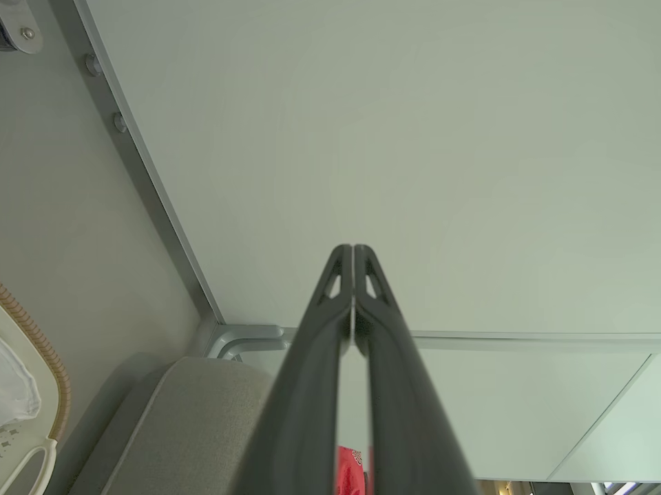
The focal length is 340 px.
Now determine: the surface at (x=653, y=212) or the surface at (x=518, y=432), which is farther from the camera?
surface at (x=518, y=432)
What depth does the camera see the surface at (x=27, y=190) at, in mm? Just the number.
482
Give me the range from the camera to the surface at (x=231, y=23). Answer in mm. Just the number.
470
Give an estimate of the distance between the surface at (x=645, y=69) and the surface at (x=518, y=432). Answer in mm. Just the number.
1081
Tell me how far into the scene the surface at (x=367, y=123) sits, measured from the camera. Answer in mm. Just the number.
536
